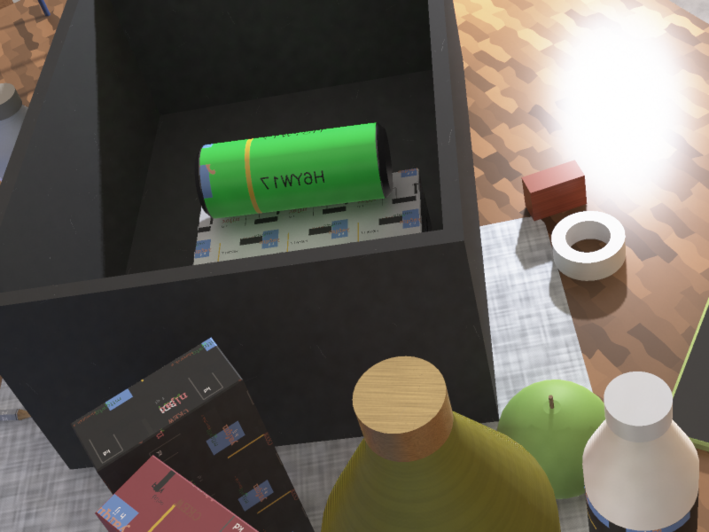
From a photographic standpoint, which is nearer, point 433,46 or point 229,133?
point 433,46

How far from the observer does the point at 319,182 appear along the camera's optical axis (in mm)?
726

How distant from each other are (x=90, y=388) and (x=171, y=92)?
0.39m

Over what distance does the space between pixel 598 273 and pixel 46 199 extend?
39.1cm

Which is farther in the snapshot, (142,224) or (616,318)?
(142,224)

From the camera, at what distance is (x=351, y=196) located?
73.5 cm

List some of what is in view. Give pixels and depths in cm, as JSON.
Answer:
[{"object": "block", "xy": [554, 190], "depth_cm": 79.1}]

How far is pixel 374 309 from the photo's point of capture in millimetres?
613

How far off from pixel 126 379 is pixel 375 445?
1.185 ft

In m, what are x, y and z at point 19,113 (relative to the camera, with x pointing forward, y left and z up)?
(0.813, 0.258, 0.117)

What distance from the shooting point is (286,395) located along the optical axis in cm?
67.3

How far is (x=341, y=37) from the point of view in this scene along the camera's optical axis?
93.8 cm

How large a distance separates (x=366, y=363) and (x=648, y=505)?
0.21 metres

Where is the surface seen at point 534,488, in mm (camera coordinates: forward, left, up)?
(375, -64, -79)

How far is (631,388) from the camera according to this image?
18.90 inches

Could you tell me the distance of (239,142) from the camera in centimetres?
74.6

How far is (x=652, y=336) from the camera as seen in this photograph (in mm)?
712

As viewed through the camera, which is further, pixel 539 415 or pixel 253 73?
pixel 253 73
